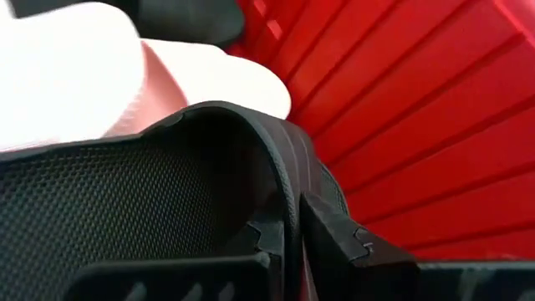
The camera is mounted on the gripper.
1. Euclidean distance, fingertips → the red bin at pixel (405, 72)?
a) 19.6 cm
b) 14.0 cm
b
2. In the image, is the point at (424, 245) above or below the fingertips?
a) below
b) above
a
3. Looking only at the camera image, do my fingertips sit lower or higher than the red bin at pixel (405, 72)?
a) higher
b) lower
b
